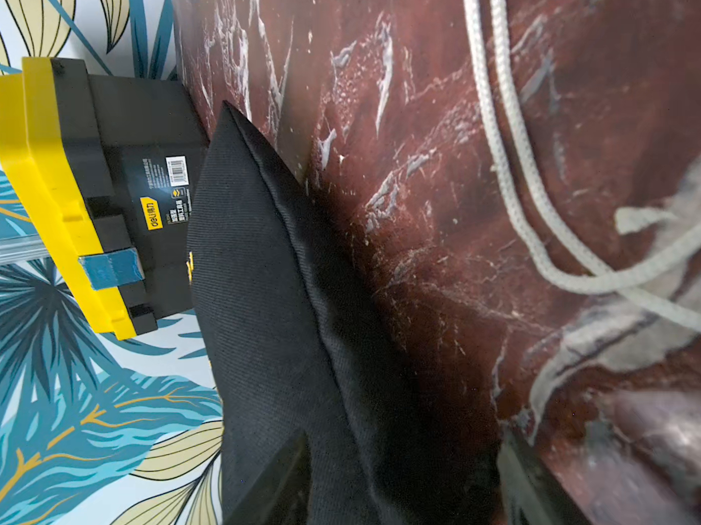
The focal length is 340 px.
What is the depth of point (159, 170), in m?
0.403
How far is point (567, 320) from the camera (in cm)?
9.2
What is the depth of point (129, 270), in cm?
46.2
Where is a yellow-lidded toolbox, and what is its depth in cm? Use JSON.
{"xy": [102, 142], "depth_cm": 35.5}
